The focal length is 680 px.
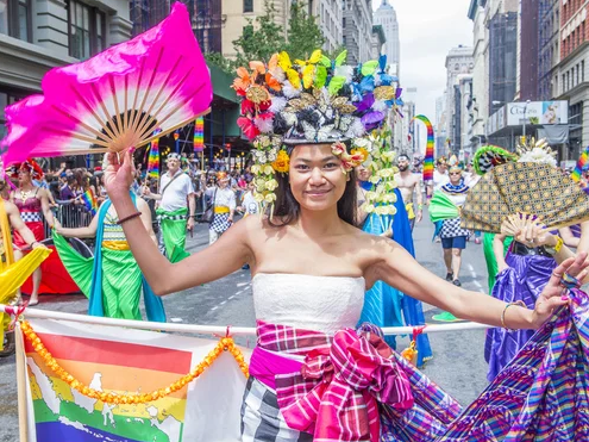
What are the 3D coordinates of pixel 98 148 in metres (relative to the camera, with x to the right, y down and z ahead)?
(-0.82, -0.30, 2.84)

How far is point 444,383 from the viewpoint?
577 cm

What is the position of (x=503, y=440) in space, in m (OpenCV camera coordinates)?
(0.74, 0.77, 2.39)

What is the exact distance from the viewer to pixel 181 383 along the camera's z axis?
3.13 meters

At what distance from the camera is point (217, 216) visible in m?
13.1

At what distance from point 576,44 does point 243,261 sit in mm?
57895

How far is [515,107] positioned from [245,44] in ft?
131

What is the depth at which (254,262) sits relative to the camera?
8.86 feet

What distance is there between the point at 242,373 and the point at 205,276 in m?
0.69

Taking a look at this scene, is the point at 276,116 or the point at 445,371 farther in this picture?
the point at 445,371

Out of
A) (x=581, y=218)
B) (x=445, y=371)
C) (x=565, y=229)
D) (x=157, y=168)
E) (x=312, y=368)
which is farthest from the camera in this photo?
(x=157, y=168)

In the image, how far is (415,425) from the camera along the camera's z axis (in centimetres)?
247

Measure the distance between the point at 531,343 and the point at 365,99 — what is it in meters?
1.15

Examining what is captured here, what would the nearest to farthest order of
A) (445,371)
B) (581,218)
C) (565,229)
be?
(581,218), (565,229), (445,371)

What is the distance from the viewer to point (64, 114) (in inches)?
108

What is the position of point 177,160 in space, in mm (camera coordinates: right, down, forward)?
(-1905, -992, 11127)

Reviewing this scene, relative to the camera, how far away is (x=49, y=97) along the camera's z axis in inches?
106

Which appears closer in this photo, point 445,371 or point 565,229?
point 565,229

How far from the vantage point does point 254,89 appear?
9.01 feet

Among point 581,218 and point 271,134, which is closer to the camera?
point 271,134

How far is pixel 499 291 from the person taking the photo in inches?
207

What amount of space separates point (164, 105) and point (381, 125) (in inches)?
35.2

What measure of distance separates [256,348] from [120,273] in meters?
3.71
